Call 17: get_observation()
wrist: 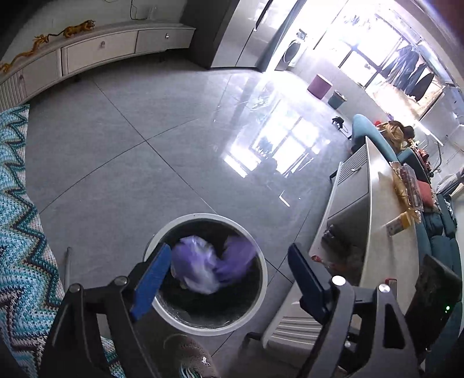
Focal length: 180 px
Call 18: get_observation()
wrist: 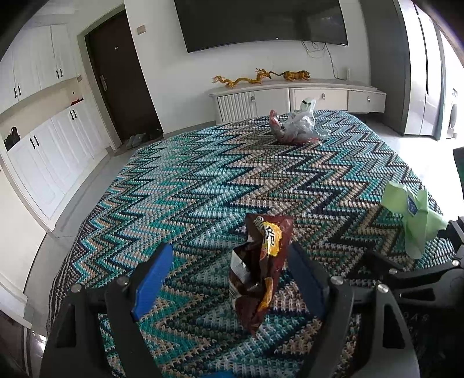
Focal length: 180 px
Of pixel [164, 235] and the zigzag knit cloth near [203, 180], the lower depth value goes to pixel [164, 235].
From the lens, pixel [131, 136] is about 2.19 meters away.
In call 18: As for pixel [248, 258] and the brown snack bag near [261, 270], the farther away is pixel [248, 258].
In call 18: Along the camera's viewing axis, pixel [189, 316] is 0.12 meters out.
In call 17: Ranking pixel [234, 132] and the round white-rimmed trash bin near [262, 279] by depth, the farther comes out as pixel [234, 132].
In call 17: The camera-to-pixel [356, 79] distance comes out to 2.08 meters.
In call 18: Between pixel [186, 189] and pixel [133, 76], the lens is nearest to pixel [186, 189].
